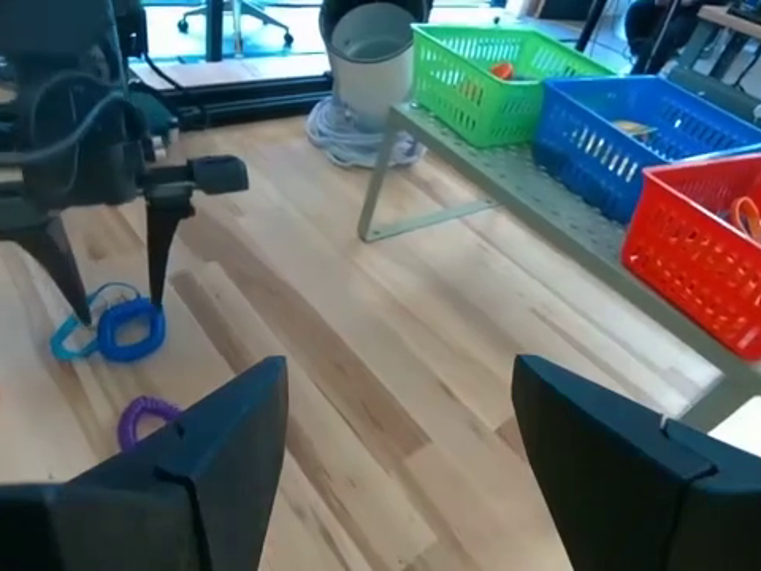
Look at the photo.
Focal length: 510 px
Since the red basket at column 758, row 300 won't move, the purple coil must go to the right in the image to meet it.
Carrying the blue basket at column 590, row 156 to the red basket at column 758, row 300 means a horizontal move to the right in the frame.
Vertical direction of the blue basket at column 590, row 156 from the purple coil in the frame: up
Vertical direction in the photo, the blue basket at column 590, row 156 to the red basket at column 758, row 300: down.
